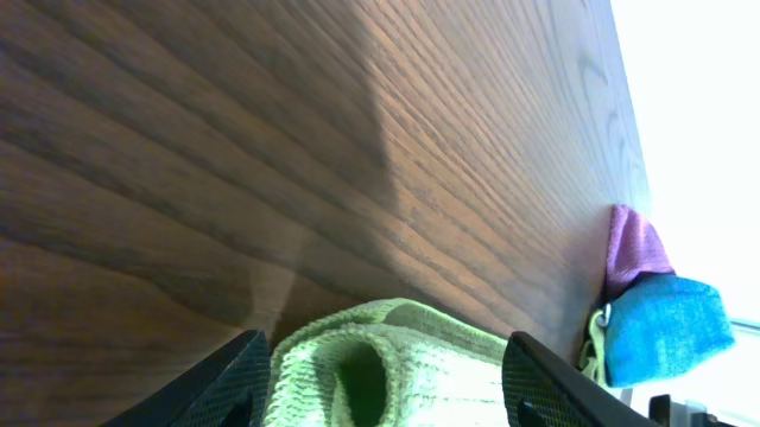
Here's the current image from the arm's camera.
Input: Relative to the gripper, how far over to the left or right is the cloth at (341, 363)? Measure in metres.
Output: Left 0.012 metres
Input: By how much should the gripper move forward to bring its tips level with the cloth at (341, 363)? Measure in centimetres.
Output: 1.3 centimetres
